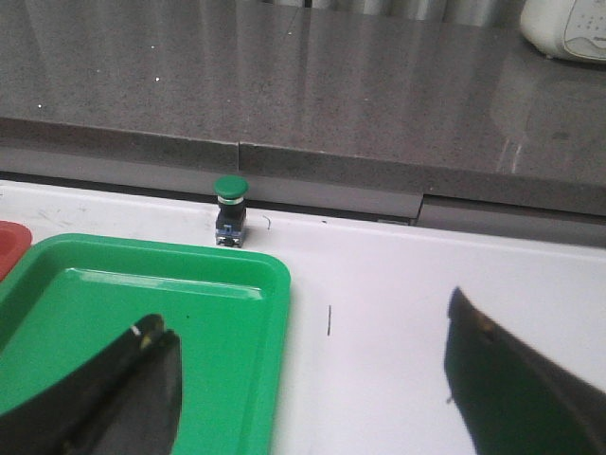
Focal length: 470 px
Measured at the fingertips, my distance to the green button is 15.7 inches.
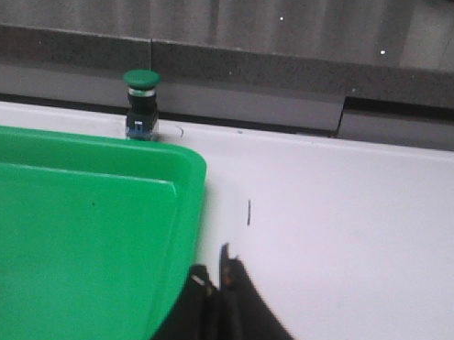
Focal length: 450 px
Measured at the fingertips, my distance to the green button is 14.5 inches.
